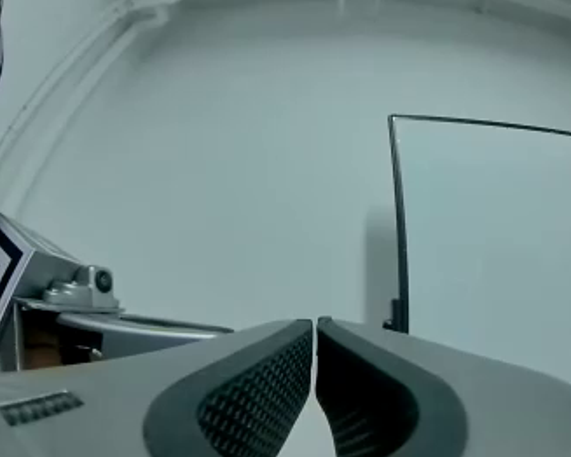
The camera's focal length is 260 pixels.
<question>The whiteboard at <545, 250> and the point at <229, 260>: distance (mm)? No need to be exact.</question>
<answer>Looks like 978 mm.</answer>
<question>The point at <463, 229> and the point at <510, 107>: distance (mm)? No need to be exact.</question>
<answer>Looks like 1077 mm.</answer>
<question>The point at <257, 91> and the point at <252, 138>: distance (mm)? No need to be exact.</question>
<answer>Looks like 323 mm.</answer>
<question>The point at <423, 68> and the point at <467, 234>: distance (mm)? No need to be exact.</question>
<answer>Looks like 1147 mm.</answer>
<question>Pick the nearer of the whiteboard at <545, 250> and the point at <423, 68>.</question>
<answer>The whiteboard at <545, 250>, I think.</answer>
